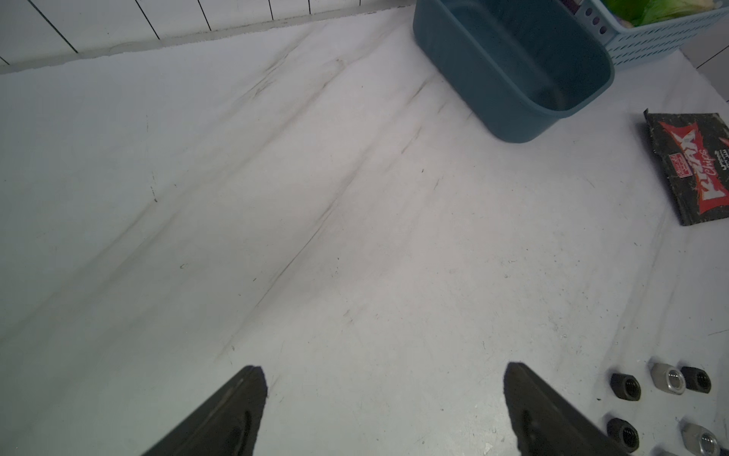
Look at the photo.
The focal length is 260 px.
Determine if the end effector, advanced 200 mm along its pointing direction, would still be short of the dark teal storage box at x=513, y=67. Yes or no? yes
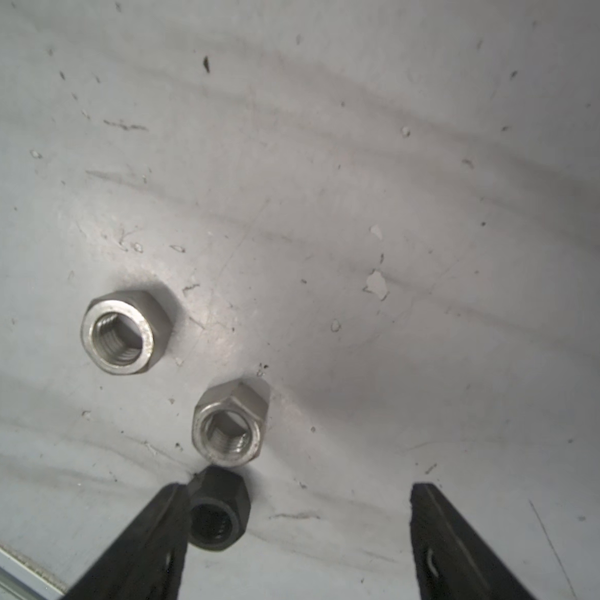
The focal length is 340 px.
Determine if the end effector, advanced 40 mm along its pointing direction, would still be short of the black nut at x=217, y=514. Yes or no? no
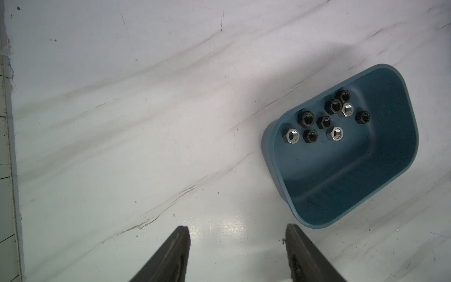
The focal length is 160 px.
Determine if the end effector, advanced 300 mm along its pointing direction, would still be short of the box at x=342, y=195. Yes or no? no
